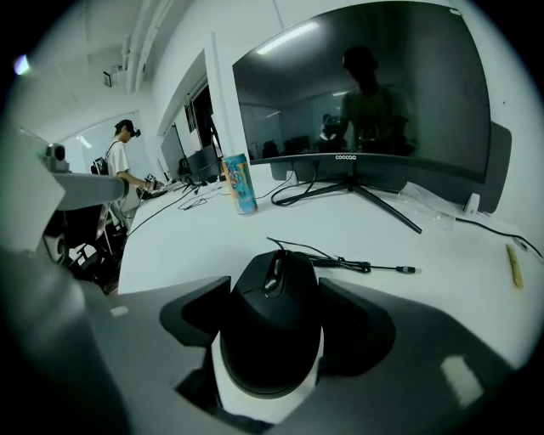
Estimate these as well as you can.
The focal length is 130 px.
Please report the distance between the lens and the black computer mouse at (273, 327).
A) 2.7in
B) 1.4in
A
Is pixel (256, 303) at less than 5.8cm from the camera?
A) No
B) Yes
A
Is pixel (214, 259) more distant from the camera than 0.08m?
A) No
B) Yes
B
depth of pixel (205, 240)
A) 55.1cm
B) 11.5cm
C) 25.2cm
C
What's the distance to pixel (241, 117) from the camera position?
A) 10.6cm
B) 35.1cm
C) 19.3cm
B
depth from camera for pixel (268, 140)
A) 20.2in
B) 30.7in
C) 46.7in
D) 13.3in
D
